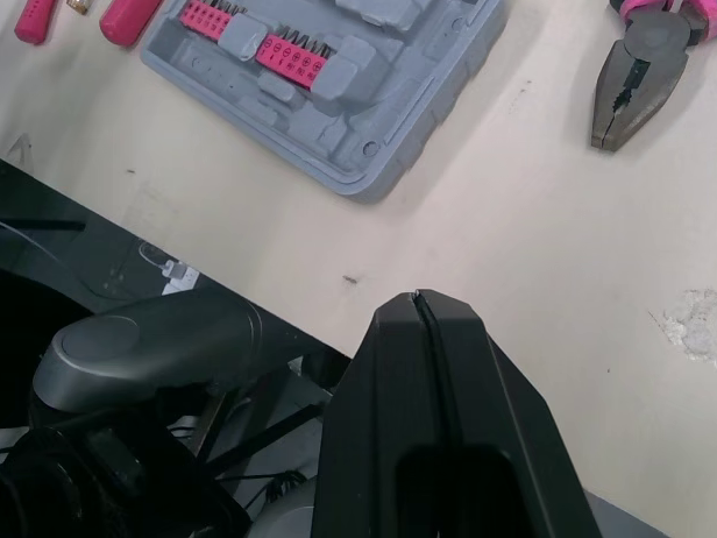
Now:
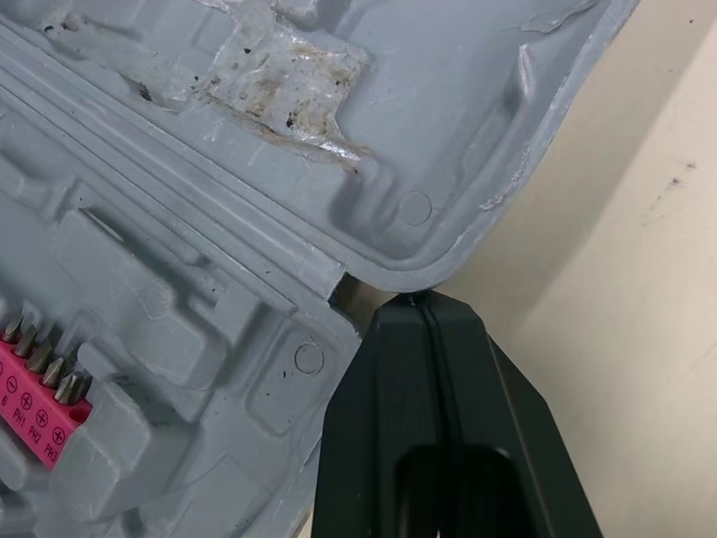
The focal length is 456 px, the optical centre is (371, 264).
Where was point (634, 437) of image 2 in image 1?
[519, 214]
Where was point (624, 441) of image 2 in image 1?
[514, 217]
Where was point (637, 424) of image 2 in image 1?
[520, 207]
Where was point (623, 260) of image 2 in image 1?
[506, 131]
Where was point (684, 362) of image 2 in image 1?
[540, 173]
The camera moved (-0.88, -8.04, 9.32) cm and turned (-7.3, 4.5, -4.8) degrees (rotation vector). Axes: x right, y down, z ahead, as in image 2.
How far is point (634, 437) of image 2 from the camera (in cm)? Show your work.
Same point in image 1: (519, 214)
Lens distortion: small
Without the rotation = (519, 214) rotated by (7.3, -4.5, 4.8) degrees = (489, 167)
Shift in y = 167 - 437 = -270 px
Pixels from centre = 167 - 264 = -97 px
Depth = (focal length * move down - pixels from centre * move ahead) / shift = (456 * (-8.04) - (-97) * 9.32) / (-270) = (-3666.24 - (-904.04)) / (-270) = -2762.2 / (-270) = 10.2 cm
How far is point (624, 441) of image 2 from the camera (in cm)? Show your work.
Same point in image 1: (514, 217)
Lens distortion: small
Without the rotation = (514, 217) rotated by (7.3, -4.5, 4.8) degrees = (484, 170)
Shift in y = 170 - 441 = -271 px
Pixels from centre = 170 - 264 = -94 px
Depth = (focal length * move down - pixels from centre * move ahead) / shift = (456 * (-8.04) - (-94) * 9.32) / (-271) = (-3666.24 - (-876.08)) / (-271) = -2790.16 / (-271) = 10.3 cm
